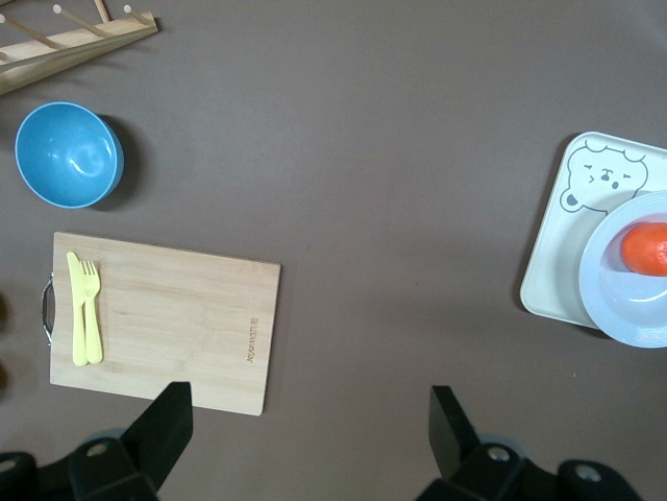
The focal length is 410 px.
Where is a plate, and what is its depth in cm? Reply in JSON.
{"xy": [623, 300], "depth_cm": 58.8}
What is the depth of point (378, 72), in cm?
54.7
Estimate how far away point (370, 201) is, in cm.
57.6
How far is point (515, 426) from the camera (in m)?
0.63
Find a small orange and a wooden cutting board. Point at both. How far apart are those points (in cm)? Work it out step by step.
Small orange: pixel (644, 242), depth ~ 53.6 cm
Wooden cutting board: pixel (186, 315), depth ~ 59.5 cm
Difference in the image plane ~ 64.4 cm
Depth difference = 59.5 - 53.6 = 5.9 cm
Distance = sqrt(difference in the image plane**2 + depth difference**2) = sqrt(64.4**2 + 5.9**2) = 64.7 cm
